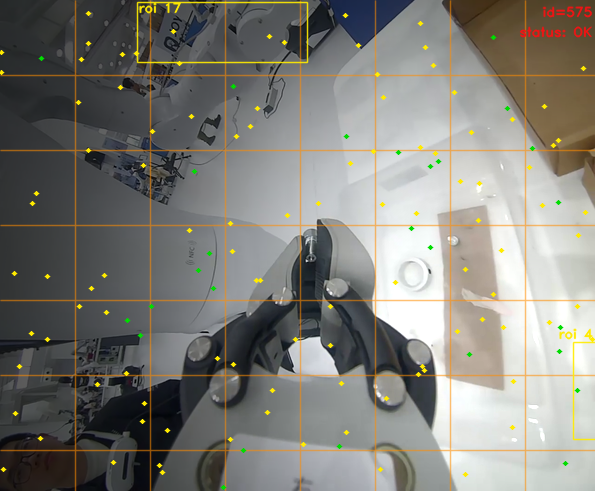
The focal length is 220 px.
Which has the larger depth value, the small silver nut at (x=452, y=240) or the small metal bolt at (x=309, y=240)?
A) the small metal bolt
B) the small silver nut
B)
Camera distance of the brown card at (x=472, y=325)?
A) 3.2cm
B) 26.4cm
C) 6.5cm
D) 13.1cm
B)
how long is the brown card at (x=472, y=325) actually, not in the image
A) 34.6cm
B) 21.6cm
B)
